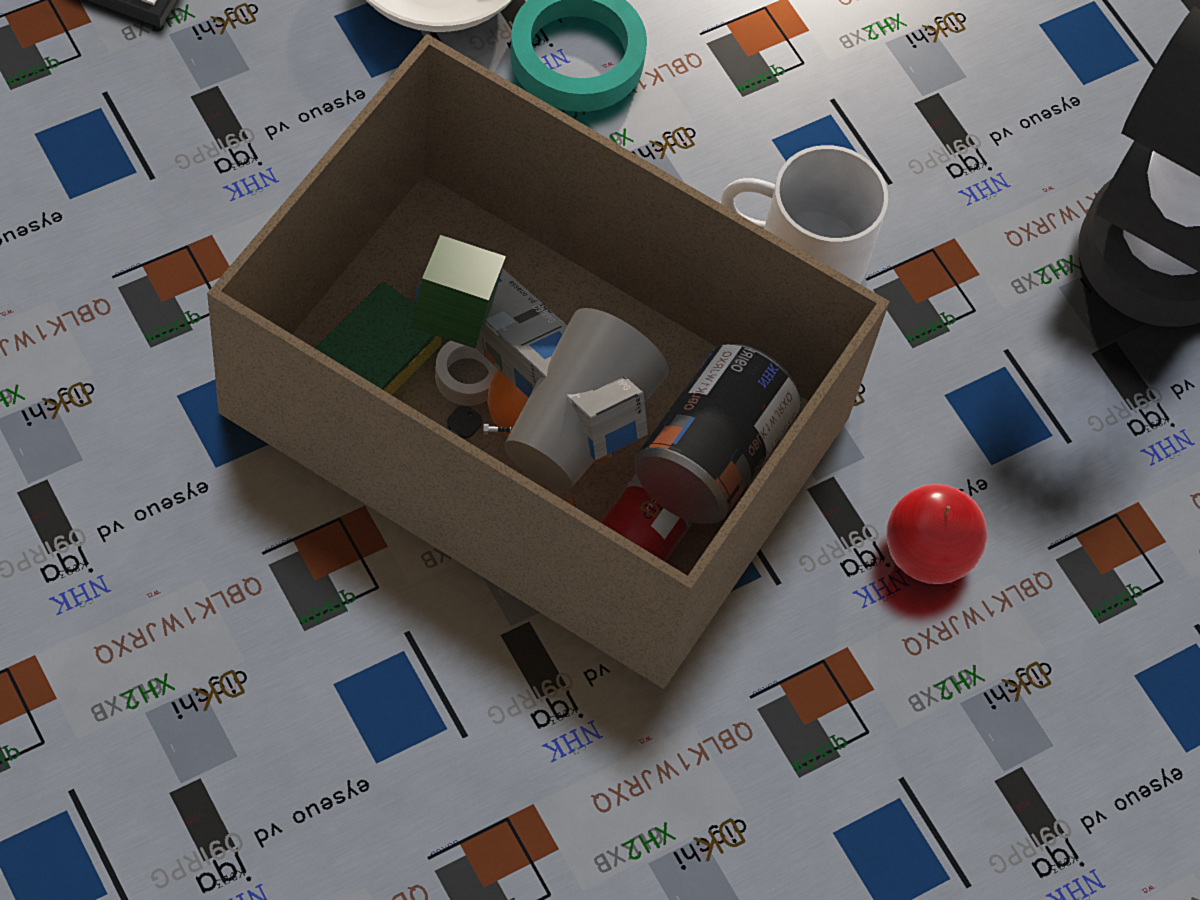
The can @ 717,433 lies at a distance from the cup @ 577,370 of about 0.10 meters.
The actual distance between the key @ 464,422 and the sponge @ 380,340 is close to 0.08 meters.
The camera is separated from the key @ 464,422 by 1.93 meters.
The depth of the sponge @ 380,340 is 1.93 meters.
